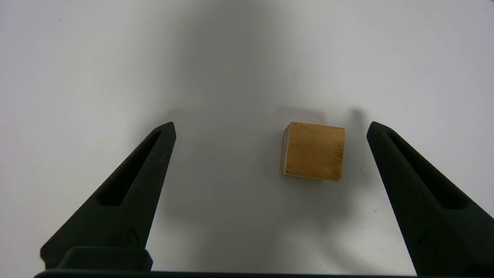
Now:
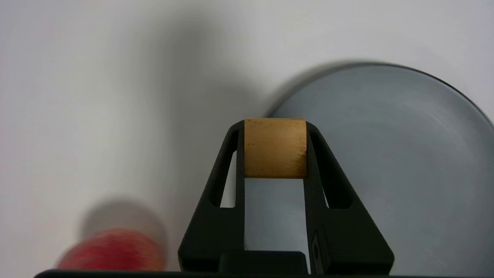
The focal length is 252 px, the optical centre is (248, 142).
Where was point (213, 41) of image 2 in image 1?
out of view
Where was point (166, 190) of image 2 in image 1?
out of view
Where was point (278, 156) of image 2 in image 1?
moved
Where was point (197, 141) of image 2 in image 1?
out of view
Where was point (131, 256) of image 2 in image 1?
out of view
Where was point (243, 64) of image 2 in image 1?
out of view
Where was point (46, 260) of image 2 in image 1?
out of view
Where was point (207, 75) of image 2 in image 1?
out of view
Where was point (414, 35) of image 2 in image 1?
out of view
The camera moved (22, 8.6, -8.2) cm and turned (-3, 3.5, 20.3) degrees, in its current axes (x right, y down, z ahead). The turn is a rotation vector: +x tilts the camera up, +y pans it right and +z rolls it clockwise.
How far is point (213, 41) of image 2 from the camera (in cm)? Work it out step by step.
Match in image 1: out of view, so can't triangulate
Depth ~ 24.9 cm
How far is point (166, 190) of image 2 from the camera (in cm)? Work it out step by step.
Match in image 1: out of view, so can't triangulate
Depth ~ 22.9 cm
